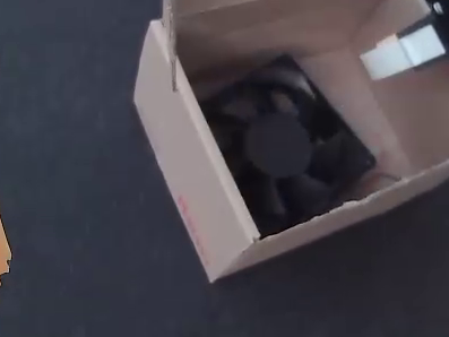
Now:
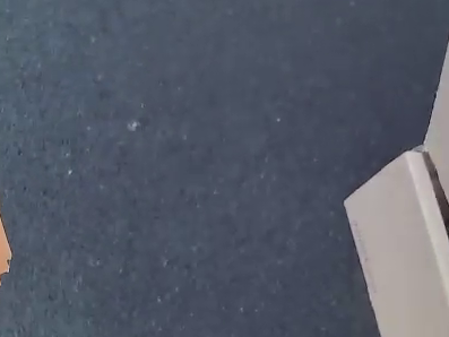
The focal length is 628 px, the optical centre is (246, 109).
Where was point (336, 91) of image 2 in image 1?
[125, 29]
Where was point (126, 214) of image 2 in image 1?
out of view
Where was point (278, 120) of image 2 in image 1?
[85, 49]
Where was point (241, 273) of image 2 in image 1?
[64, 148]
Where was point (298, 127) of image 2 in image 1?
[99, 53]
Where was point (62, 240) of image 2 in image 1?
out of view
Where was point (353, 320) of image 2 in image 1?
[147, 180]
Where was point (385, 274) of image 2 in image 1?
[160, 129]
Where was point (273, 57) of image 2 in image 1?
[81, 10]
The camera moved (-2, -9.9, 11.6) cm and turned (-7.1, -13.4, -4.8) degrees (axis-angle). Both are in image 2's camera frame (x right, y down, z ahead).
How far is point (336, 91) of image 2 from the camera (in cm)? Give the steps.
Same point in image 1: (125, 29)
Lens distortion: small
With the camera's turn undone = (125, 29) rotated by (7.1, 13.4, 4.8) degrees = (283, -54)
Parallax in y = -54 - 91 = -145 px
Pixels from centre = -54 - 109 = -163 px
Depth = (focal length * move down - pixels from centre * move ahead) / parallax = (628 * (-9.9) - (-163) * 11.6) / (-145) = (-6217.2 - (-1890.8)) / (-145) = -4326.4 / (-145) = 29.8 cm
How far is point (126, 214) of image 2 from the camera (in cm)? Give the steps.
Same point in image 1: out of view, so can't triangulate
Depth by eye: about 26.7 cm
